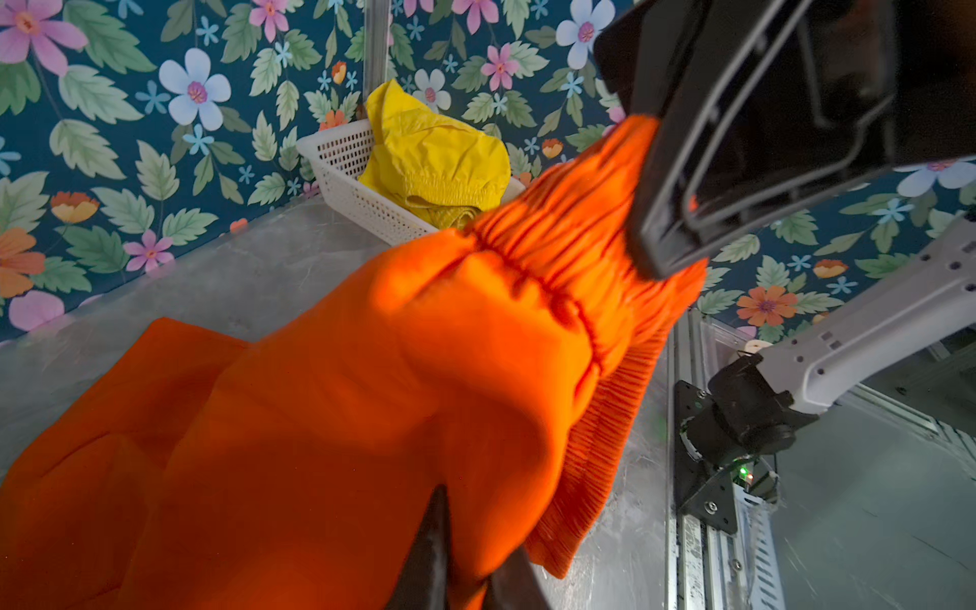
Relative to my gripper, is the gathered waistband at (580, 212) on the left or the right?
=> right
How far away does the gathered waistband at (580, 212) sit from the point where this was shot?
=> roughly 7.3 centimeters
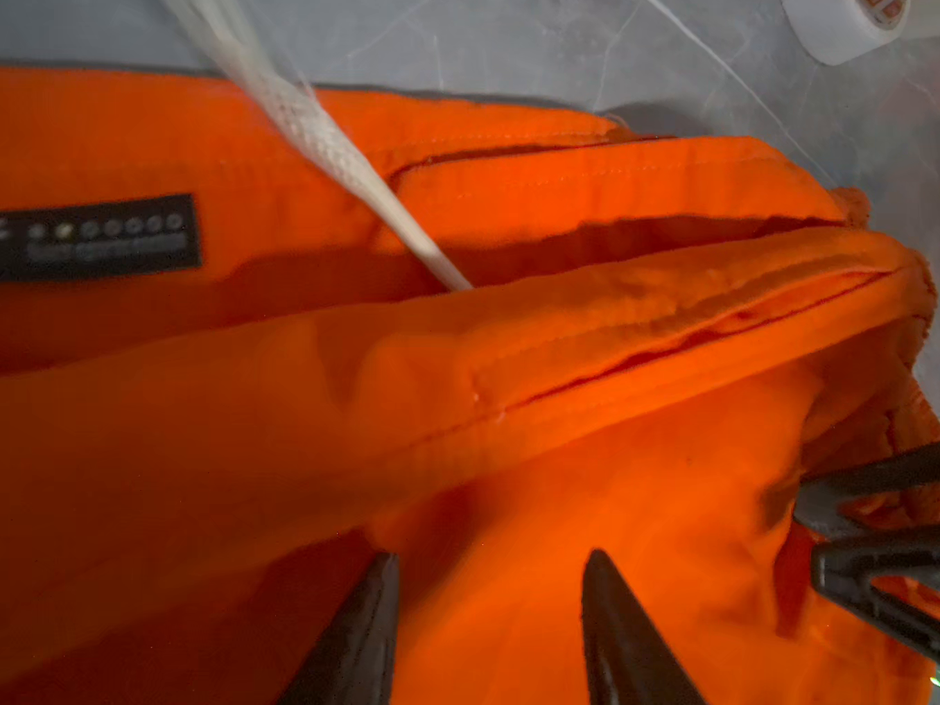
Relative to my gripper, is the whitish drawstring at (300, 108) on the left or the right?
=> left
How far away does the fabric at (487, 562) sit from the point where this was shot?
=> roughly 10.9 centimeters
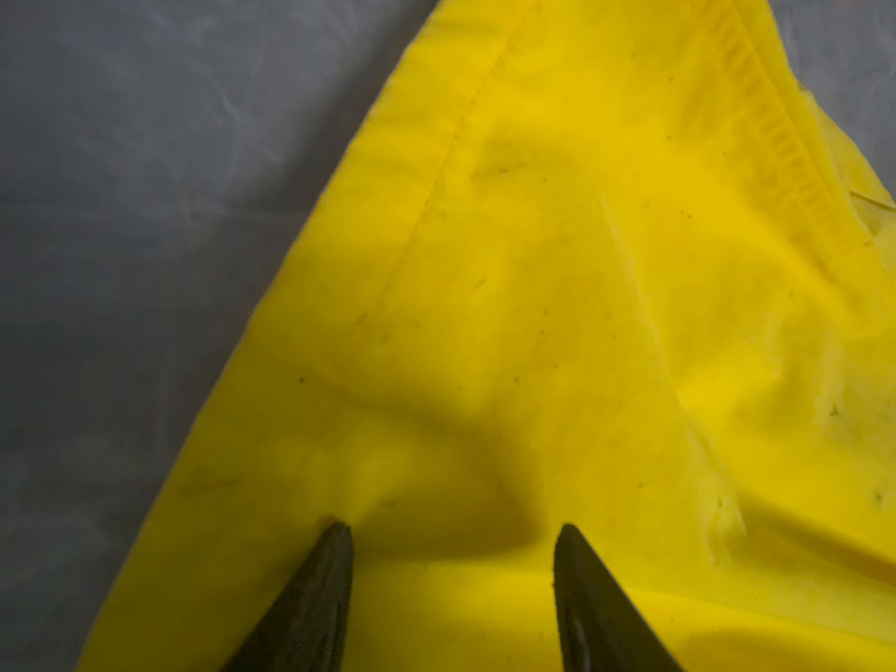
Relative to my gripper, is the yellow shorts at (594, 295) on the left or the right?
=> right
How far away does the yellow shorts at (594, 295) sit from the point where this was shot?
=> roughly 11.7 centimeters
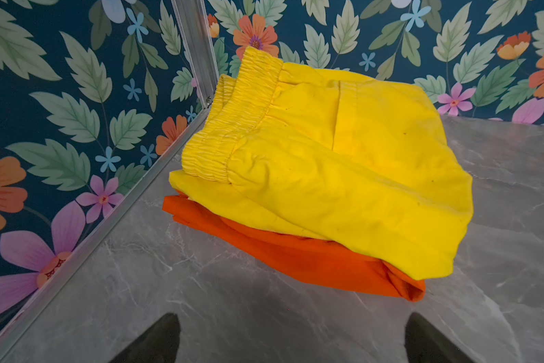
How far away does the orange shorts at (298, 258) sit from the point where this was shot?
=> roughly 20.4 centimeters
